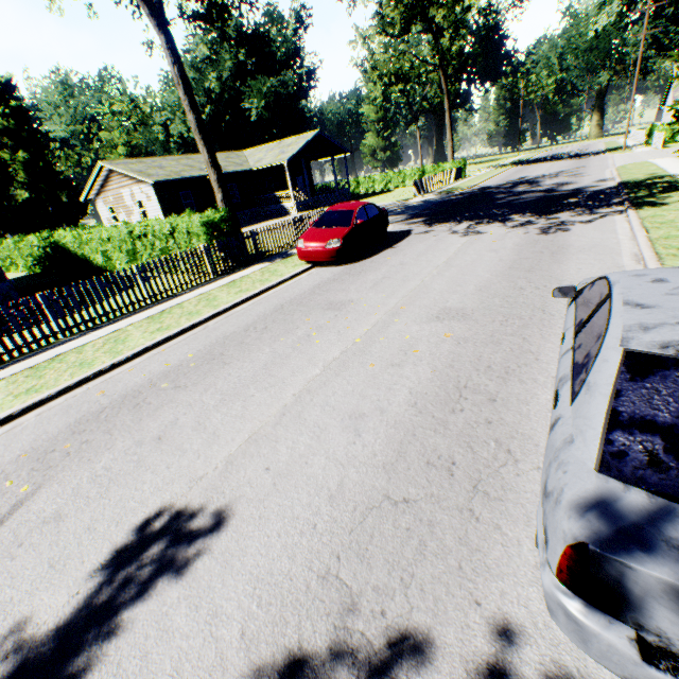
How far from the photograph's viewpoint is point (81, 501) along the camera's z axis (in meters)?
3.77

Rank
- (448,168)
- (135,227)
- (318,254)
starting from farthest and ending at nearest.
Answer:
1. (448,168)
2. (135,227)
3. (318,254)

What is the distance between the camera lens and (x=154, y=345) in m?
7.55

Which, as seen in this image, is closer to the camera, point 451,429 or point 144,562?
point 144,562

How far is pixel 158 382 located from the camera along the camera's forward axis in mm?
6039

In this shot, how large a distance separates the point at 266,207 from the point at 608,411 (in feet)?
117

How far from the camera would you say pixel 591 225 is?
1073 centimetres

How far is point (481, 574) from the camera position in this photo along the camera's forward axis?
2.48m

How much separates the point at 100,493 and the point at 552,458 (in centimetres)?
448

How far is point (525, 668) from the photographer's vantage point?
2.00 metres

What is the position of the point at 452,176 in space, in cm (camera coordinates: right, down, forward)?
(1123, -1619, 3375)

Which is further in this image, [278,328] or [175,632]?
[278,328]

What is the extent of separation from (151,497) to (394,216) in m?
18.6

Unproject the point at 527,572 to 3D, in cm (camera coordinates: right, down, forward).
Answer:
(136, 168, 245)

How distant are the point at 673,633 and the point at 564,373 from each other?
1.65m

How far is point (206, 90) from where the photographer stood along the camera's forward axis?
1640 inches

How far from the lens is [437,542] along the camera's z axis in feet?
8.97

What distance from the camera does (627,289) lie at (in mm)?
2641

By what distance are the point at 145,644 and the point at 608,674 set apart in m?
2.97

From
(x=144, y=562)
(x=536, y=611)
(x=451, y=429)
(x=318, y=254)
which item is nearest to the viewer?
(x=536, y=611)

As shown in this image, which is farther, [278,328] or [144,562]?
[278,328]

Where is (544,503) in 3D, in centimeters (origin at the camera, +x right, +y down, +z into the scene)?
(123, 98, 204)

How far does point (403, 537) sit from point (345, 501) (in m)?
0.63
